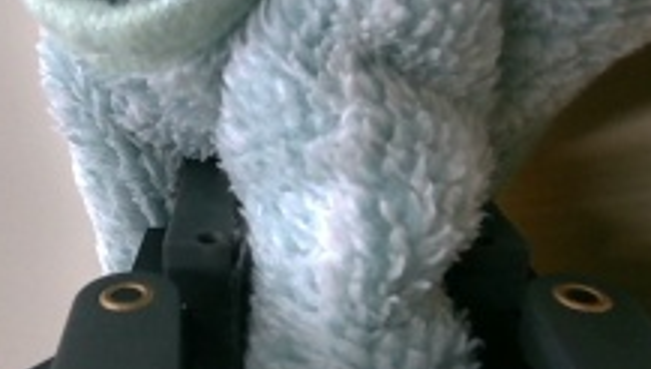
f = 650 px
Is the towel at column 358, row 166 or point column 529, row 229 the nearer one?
the towel at column 358, row 166
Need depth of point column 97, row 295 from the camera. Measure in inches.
roughly 2.8 inches
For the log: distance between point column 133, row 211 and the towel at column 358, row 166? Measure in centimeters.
roughly 4.0 centimeters
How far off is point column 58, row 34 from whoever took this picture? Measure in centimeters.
roughly 7.6 centimeters
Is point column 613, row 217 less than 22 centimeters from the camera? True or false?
true
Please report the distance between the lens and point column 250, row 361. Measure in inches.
roughly 3.1 inches
